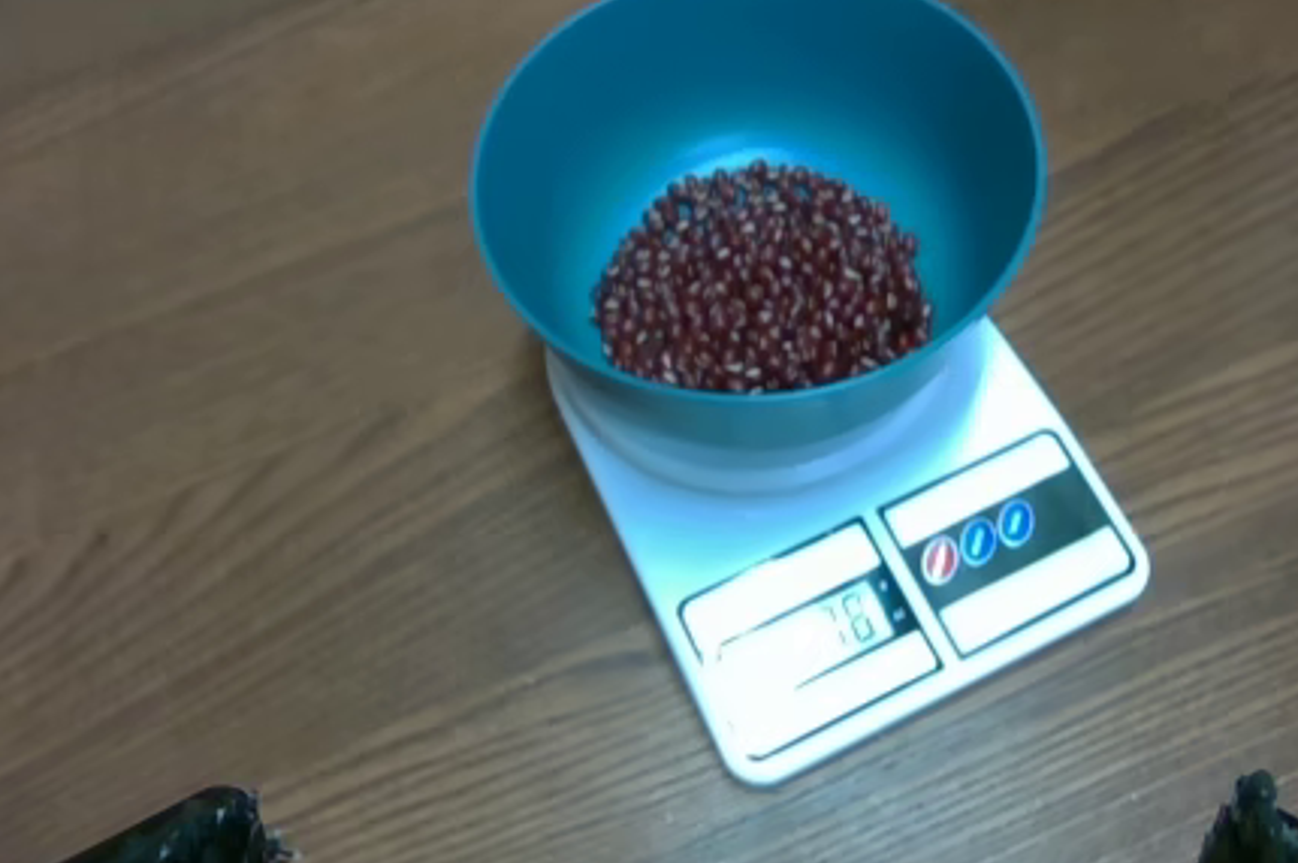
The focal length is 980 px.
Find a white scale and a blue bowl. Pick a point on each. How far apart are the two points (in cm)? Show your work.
White scale: pixel (861, 562), depth ≈ 31.7 cm
Blue bowl: pixel (783, 61), depth ≈ 34.1 cm
Difference across the image ≈ 17.5 cm
Depth difference = 34.1 − 31.7 = 2.4 cm
Straight-line distance = √(difference across the image² + depth difference²) = √(17.5² + 2.4²) = 17.7 cm
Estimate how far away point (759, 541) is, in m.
0.319
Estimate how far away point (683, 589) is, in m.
0.314
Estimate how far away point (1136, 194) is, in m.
0.401
